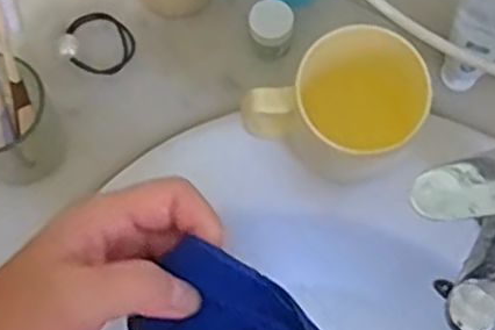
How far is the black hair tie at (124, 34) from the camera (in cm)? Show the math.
Edge pixels: (69, 24), (127, 63)
Real span ≈ 5.5 cm
Apparent span = √((127 - 69)² + (63 - 24)²) = 70 px
Focal length ≈ 780 px
Distance from the camera = focal length × real span / apparent span = 780 × 5.5 / 70 = 61.3 cm
